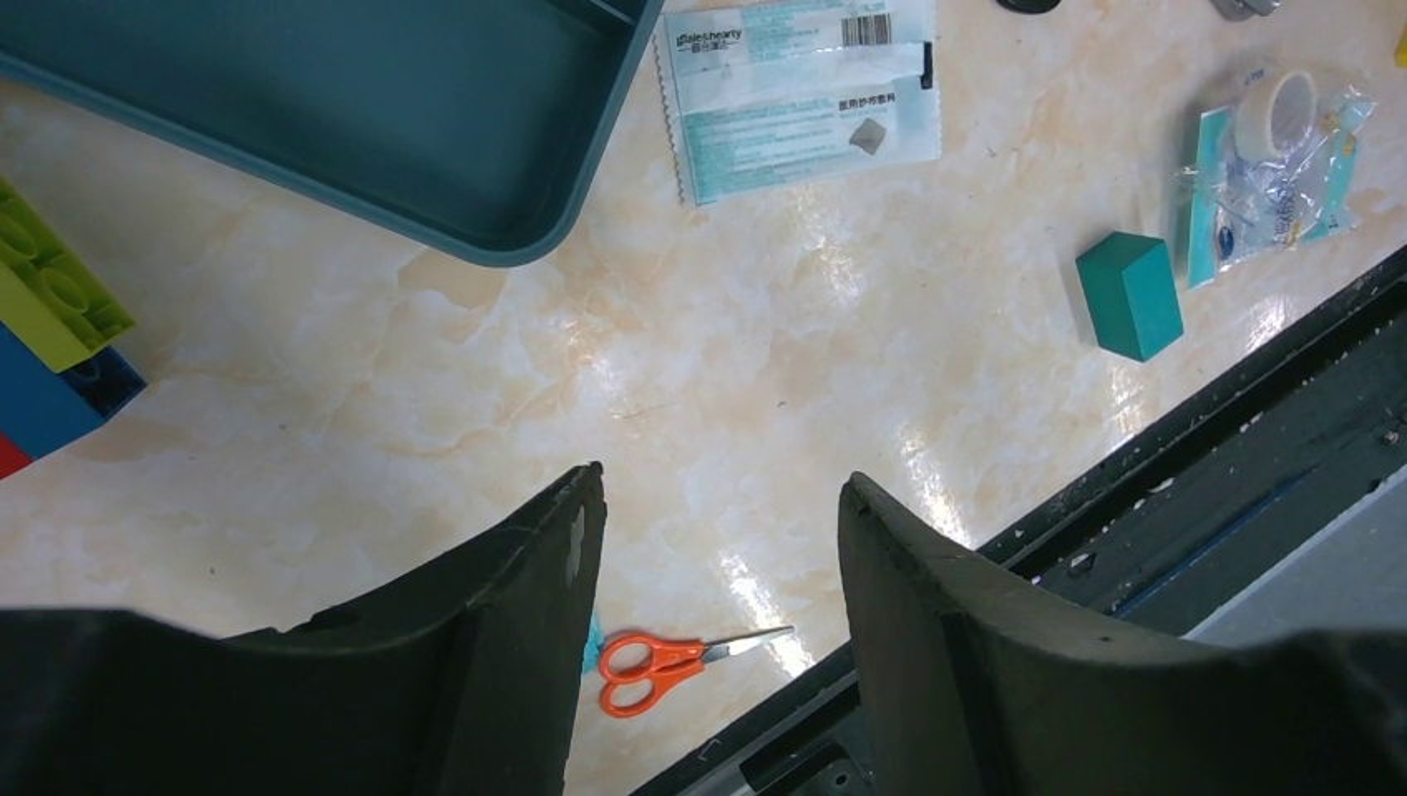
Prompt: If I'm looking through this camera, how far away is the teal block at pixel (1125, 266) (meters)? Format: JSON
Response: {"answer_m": 0.295}

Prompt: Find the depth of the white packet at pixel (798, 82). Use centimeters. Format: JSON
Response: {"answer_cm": 24.5}

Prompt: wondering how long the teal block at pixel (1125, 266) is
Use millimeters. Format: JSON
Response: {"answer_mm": 58}

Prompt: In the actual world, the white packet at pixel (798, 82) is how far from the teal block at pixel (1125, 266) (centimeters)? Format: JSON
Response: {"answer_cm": 16.0}

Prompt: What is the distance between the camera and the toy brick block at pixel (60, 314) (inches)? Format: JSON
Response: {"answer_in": 6.9}

